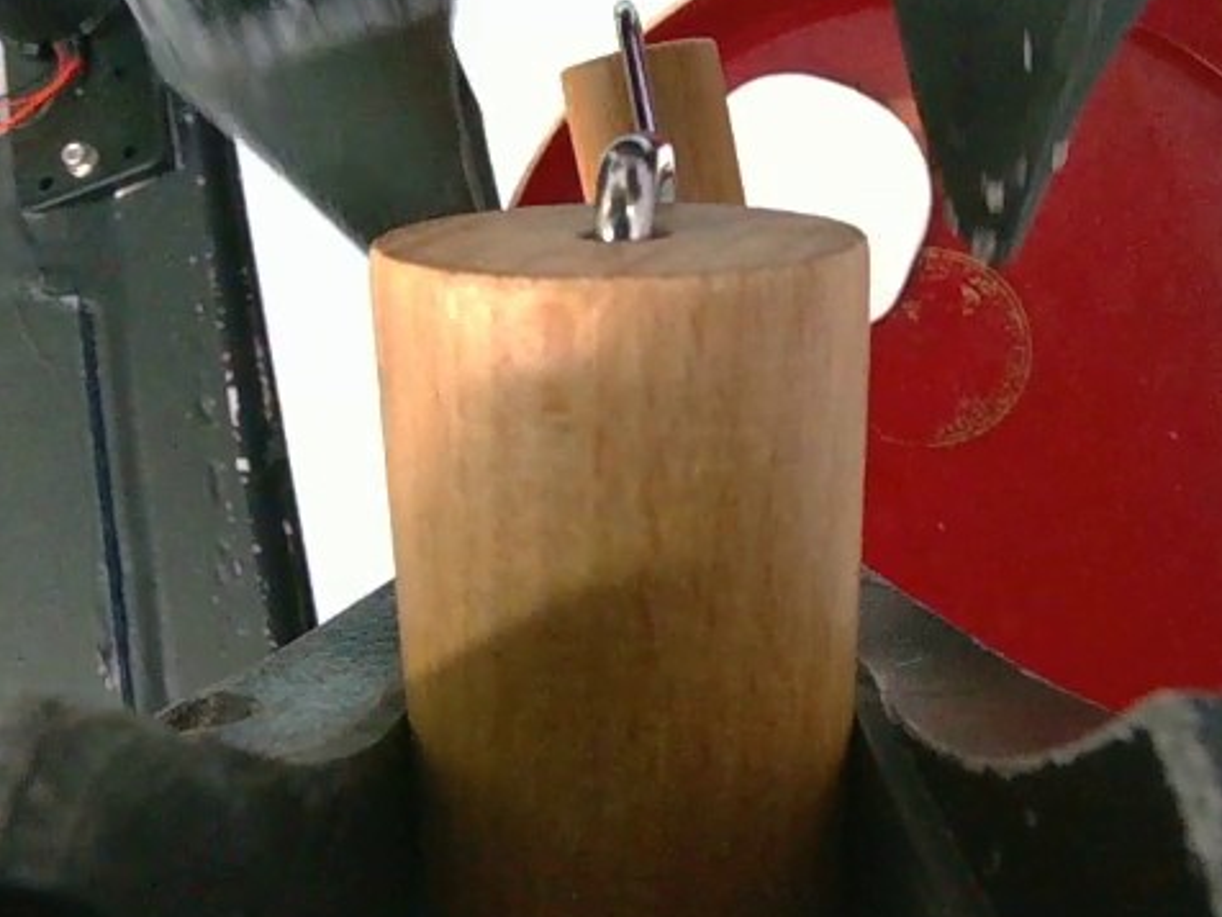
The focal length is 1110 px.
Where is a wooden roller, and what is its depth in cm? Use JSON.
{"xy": [622, 381], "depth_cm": 6.8}
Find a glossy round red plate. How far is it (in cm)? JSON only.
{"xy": [1159, 401], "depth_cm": 35.4}
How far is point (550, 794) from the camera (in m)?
0.076
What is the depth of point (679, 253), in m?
0.074
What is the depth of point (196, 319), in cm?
44.0
